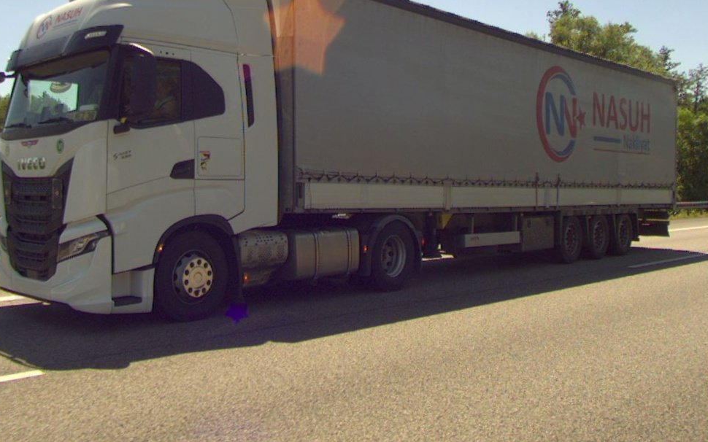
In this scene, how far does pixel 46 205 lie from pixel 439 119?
597 cm

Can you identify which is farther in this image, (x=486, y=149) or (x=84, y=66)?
(x=486, y=149)

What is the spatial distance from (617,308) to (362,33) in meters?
4.59

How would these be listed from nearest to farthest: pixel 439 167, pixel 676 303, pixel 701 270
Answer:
pixel 676 303 → pixel 439 167 → pixel 701 270

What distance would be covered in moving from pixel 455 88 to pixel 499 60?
4.73 feet

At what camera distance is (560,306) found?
937cm

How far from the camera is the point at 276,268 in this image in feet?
30.2

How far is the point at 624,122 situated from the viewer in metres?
16.7

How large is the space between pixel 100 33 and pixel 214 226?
266 centimetres

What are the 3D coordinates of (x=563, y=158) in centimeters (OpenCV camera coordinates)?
(387, -116, 1447)

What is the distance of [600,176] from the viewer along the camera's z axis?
15700 mm

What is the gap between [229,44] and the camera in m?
8.22

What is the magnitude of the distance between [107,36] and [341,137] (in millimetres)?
3281

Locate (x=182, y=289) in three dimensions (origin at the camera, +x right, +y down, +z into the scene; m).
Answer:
(-1.88, 0.74, 7.82)

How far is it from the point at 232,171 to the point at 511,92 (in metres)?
6.41

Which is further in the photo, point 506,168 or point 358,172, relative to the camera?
point 506,168

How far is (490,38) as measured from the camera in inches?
495

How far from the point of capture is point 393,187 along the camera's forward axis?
10.5 meters

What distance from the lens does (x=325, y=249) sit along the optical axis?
955 centimetres

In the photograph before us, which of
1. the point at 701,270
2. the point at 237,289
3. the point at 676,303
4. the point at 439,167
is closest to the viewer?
the point at 237,289

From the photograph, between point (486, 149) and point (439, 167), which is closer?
point (439, 167)

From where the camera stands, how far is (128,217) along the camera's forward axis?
7.43m

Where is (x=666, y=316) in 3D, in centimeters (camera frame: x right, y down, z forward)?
(341, 101, 878)
